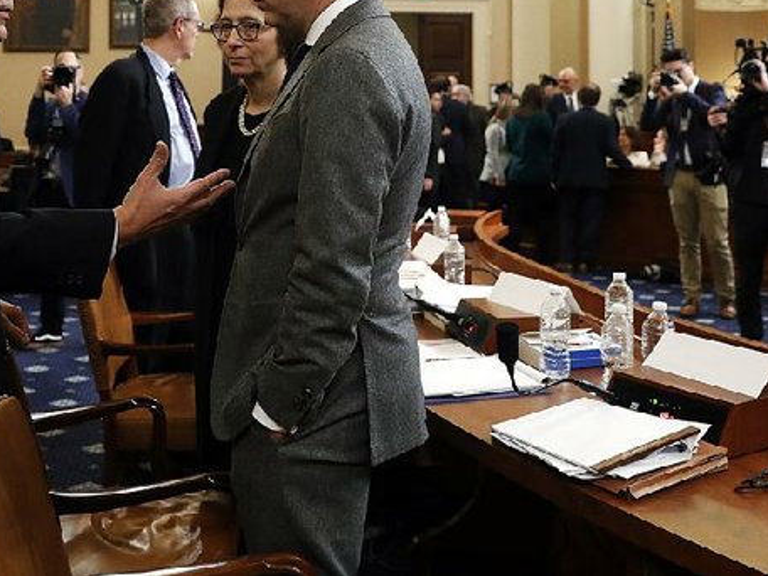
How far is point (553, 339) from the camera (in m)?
2.35
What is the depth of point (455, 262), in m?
3.48
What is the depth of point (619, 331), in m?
2.40
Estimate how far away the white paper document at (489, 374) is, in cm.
222.1
